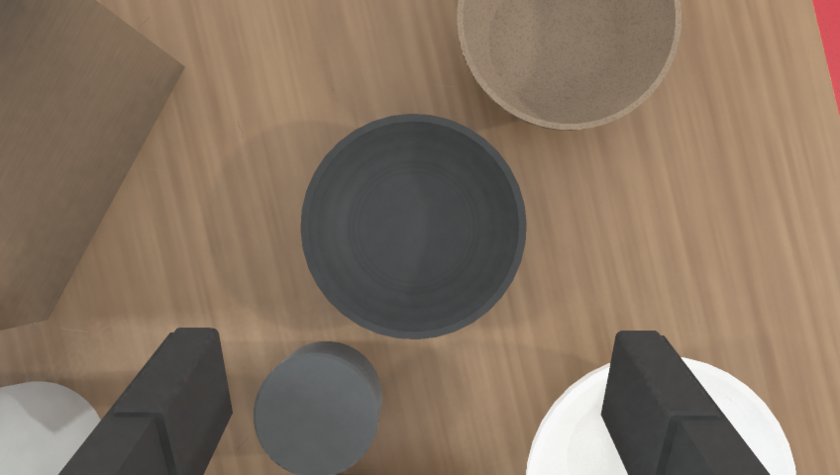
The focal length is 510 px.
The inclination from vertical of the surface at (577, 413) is 56 degrees.
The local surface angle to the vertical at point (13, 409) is 8 degrees.
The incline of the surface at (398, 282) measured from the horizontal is 13 degrees.
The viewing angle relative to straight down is 0 degrees.
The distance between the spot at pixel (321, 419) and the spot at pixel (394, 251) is 7.3 cm.
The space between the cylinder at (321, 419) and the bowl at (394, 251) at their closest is 1.4 cm.
